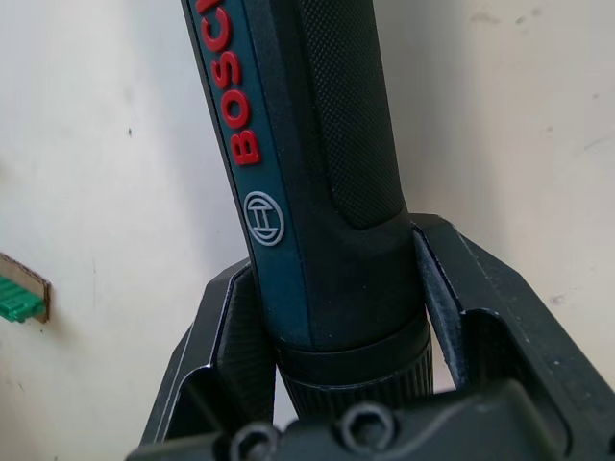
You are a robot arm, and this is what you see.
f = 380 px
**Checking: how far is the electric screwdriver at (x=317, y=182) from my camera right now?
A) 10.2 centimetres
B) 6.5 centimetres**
B

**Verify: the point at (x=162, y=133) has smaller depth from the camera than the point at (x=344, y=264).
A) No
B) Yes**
A

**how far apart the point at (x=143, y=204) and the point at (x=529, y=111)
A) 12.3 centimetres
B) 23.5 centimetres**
A

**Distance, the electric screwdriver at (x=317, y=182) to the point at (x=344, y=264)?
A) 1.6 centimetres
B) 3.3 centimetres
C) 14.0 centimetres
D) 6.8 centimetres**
A

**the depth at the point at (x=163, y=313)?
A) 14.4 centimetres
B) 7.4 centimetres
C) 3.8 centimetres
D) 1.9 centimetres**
A

